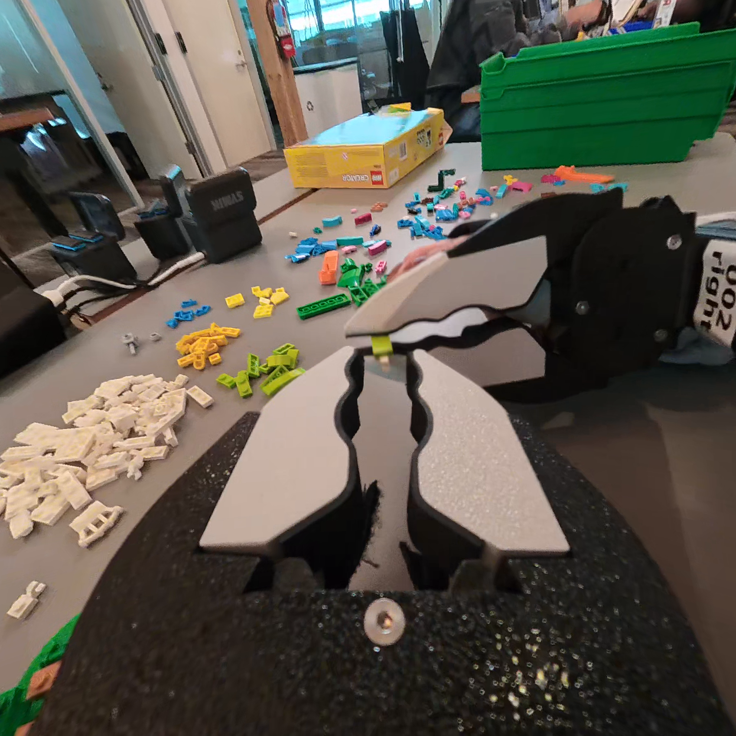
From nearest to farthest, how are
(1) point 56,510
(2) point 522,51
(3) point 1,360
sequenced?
(1) point 56,510 → (3) point 1,360 → (2) point 522,51

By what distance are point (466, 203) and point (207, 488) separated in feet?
1.567

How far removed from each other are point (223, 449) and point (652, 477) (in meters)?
0.193

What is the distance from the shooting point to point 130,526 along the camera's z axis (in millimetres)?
189

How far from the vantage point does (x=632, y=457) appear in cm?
17.1

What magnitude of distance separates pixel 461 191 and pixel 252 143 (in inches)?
200.63

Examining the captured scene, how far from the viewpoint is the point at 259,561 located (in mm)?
60

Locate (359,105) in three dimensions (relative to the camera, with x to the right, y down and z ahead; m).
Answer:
(-0.078, -3.065, 4.220)

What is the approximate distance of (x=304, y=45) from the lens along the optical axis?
4.813 meters

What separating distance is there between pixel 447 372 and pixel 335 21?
650.8 centimetres

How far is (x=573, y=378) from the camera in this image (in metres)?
0.163

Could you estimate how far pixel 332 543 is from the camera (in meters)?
0.070

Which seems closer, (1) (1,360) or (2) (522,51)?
(1) (1,360)

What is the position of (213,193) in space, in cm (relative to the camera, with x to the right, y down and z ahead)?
(-16.2, -18.5, 38.5)

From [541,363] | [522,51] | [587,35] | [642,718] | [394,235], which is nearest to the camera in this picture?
[642,718]

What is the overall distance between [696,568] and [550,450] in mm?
119

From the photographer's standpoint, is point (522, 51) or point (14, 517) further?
point (522, 51)

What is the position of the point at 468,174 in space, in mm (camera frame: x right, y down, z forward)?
(162, -305, 559)

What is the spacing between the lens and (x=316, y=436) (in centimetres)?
8.6

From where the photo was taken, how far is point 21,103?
2.882 meters

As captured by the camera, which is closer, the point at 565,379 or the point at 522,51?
the point at 565,379

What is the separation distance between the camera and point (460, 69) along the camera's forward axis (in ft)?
5.547

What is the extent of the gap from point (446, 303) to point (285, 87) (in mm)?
3923
